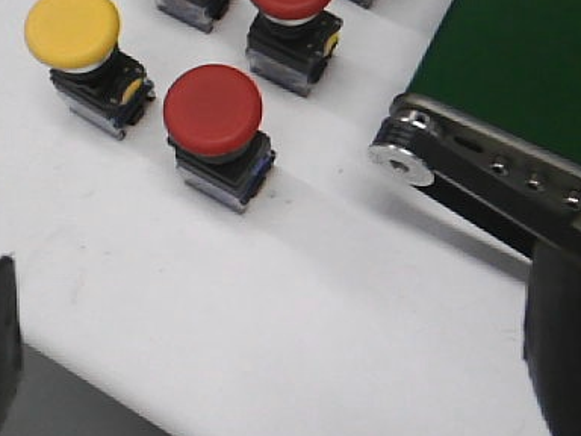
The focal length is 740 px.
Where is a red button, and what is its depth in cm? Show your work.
Position in the image: (212, 105)
Opposite edges: (164, 110), (260, 110)
Size in pixels = 260 - 164 = 96 px
Actual size ≈ 3.7 cm
Depth = focal length * actual size / size in pixels = 740 * 3.7 / 96 = 28.5 cm
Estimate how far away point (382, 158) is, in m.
0.29
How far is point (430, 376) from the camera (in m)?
0.31
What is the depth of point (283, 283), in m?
0.33
